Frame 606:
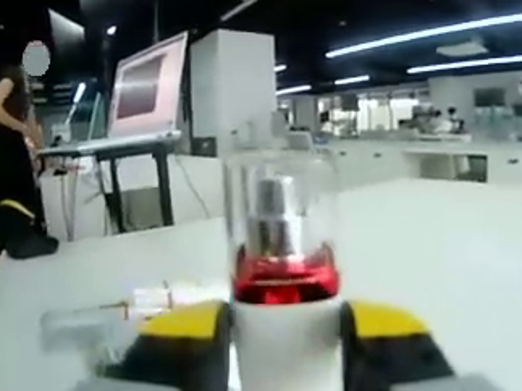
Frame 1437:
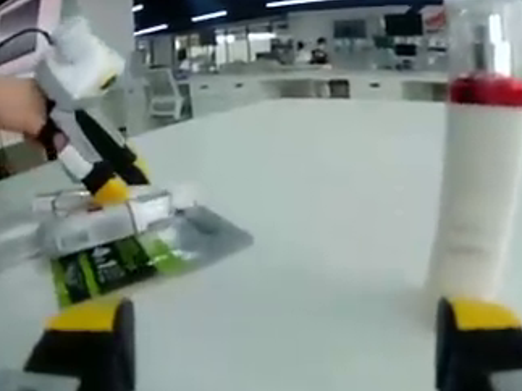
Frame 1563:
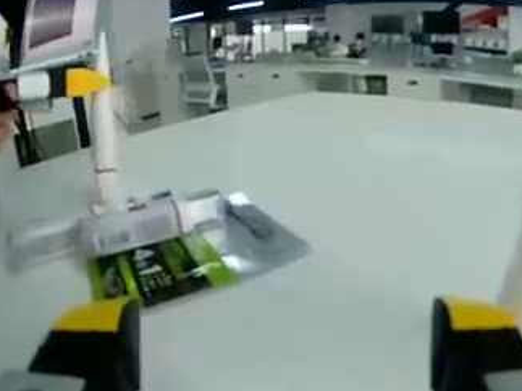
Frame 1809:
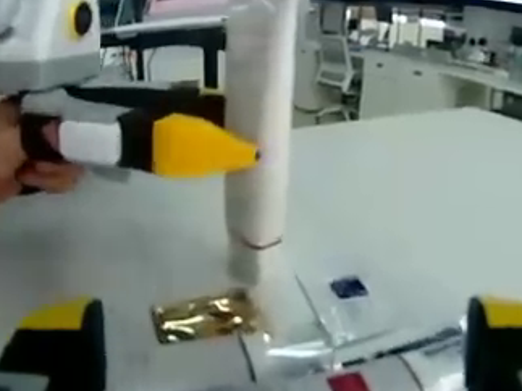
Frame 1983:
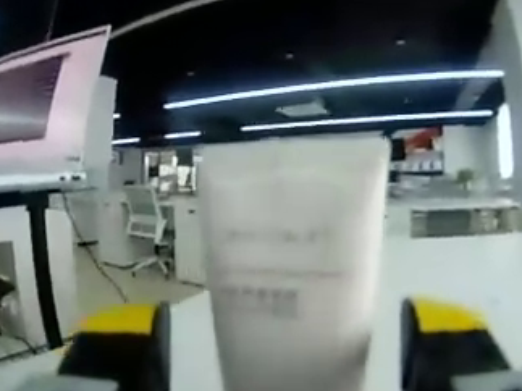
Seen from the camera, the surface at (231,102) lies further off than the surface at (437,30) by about 1.90 meters.
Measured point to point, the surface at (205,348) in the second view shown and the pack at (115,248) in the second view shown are 0.13 meters apart.
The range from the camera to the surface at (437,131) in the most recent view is 4.39 meters.
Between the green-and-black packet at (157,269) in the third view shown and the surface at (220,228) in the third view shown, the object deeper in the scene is the surface at (220,228) in the third view shown.
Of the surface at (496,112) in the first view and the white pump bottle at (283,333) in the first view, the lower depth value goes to the white pump bottle at (283,333) in the first view.
